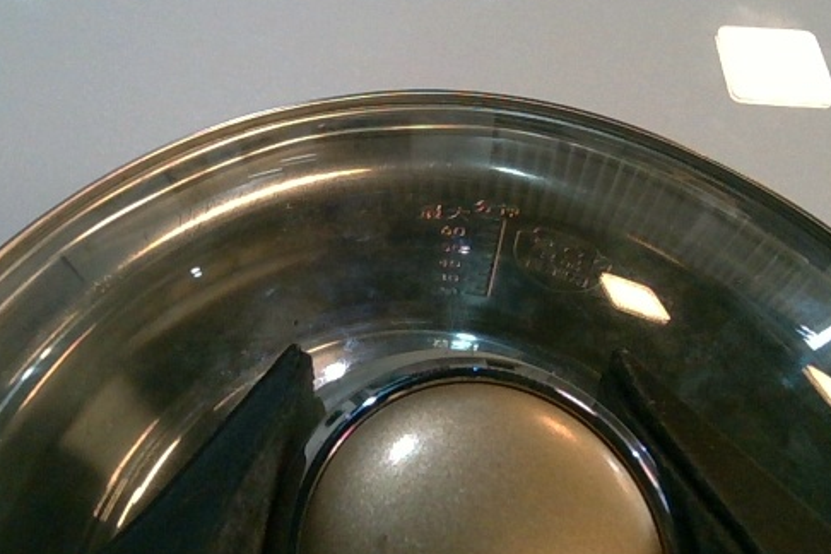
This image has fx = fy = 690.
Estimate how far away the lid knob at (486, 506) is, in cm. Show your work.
Real size ≈ 4.0 cm
Opposite edges: (308, 506), (655, 506)
Size in the image = 655 − 308 = 347 px
Depth = focal length × real size ÷ size in the image = 690 × 4.0 ÷ 347 = 8.0 cm
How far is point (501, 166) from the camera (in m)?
0.180
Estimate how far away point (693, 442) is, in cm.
7.7
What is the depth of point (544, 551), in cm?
7.3
